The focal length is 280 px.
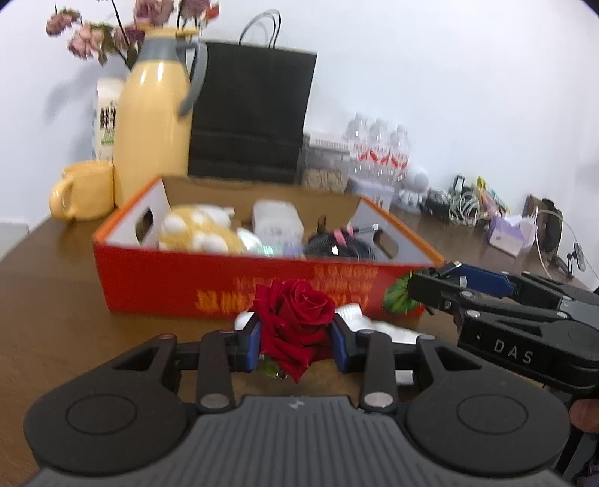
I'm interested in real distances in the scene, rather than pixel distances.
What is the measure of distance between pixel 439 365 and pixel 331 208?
1.278 ft

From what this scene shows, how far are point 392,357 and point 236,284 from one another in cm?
15.4

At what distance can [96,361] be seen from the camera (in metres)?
0.159

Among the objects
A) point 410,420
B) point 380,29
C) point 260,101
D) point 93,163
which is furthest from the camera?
point 380,29

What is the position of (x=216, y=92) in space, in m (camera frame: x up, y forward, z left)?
(0.318, 0.482, 0.162)

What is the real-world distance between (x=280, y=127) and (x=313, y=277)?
1.355 ft

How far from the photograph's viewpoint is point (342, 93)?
0.623m

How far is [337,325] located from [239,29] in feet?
2.255

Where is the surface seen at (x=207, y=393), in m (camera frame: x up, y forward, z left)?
(-0.036, 0.062, 0.023)

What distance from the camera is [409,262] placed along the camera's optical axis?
31.2 cm

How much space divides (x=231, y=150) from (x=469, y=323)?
21.01 inches

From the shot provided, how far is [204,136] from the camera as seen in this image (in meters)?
0.513

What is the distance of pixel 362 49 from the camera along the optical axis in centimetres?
57.1

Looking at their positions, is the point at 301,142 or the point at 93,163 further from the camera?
the point at 301,142

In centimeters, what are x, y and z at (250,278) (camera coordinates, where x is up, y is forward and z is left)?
(-2.1, 21.3, 3.6)

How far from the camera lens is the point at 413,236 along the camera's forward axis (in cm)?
31.5

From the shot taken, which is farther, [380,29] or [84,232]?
[380,29]

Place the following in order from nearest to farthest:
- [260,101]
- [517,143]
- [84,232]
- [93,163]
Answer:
[84,232], [93,163], [260,101], [517,143]

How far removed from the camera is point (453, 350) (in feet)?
0.260

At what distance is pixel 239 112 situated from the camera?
0.509 meters

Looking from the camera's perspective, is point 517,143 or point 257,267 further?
point 517,143

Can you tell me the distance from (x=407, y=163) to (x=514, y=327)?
67.4 cm

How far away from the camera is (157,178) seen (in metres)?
0.350
